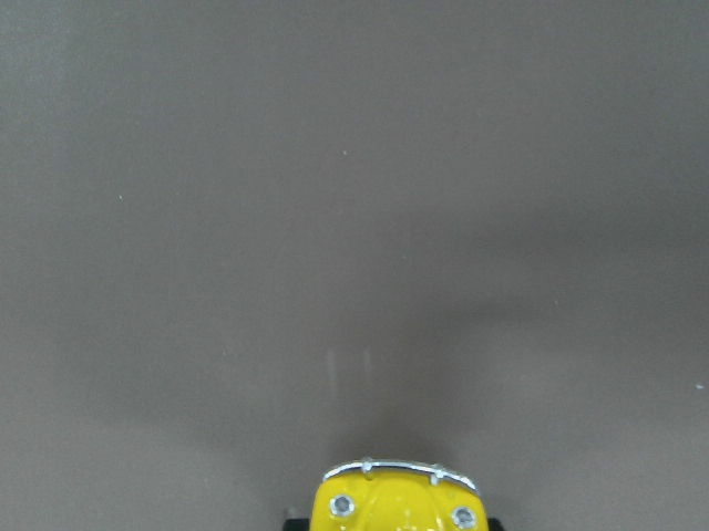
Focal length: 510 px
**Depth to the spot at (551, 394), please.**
16.7 centimetres.

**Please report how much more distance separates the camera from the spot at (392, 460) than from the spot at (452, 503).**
3.0 centimetres.

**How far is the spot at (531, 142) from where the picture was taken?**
17.3 centimetres.

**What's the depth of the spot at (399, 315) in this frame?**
17.0 centimetres.

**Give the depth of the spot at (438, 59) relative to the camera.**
17.6 centimetres.

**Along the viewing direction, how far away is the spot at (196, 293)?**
17.2 centimetres.

